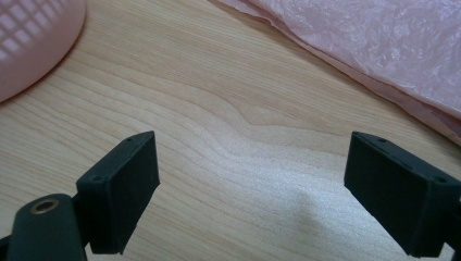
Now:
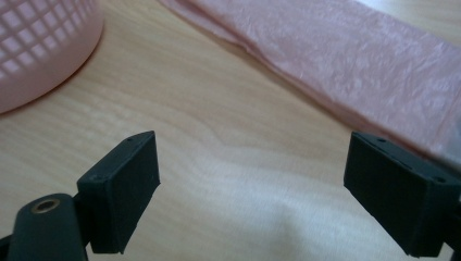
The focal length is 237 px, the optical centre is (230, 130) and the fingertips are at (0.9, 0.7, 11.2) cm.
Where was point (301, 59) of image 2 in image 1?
[330, 30]
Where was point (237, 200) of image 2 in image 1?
[264, 179]
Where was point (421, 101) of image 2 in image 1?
out of view
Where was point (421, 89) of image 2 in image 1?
out of view
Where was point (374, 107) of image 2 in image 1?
[415, 78]
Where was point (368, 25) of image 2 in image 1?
out of view
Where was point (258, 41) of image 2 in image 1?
[283, 14]
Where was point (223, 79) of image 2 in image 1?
[246, 57]
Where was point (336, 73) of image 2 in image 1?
[370, 43]
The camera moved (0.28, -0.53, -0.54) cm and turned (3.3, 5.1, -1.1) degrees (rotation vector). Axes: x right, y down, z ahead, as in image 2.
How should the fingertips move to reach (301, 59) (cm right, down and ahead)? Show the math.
Match in image 1: (330, 30)
Lens distortion: small
Without the rotation = (330, 30) rotated by (-3.3, -5.1, 1.1) degrees = (306, 50)
Parallax in y = 50 - 59 = -9 px, too small to triangulate
Depth ≈ 19.8 cm
Right of the camera = (x - centre x) · depth / focal length = (301 - 230) · 19.8 / 237 = 5.9 cm
Down from the camera = (y - centre y) · depth / focal length = (59 - 130) · 19.8 / 237 = -5.9 cm
From the fingertips = (right, down, depth) - fingertips = (5.9, -5.9, 19.8) - (0.9, 0.7, 11.2) = (5.0, -6.6, 8.6) cm
Between the fingers? no
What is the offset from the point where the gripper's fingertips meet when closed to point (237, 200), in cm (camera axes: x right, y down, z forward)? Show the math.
Match in image 1: (264, 179)
Lens distortion: small
Without the rotation = (264, 179) rotated by (-3.3, -5.1, 1.1) degrees = (242, 193)
Parallax in y = 193 - 200 = -7 px, too small to triangulate
Depth ≈ 15.0 cm
Right of the camera = (x - centre x) · depth / focal length = (237 - 230) · 15.0 / 237 = 0.4 cm
Down from the camera = (y - centre y) · depth / focal length = (200 - 130) · 15.0 / 237 = 4.4 cm
From the fingertips = (right, down, depth) - fingertips = (0.4, 4.4, 15.0) - (0.9, 0.7, 11.2) = (-0.5, 3.7, 3.8) cm
Between the fingers? no
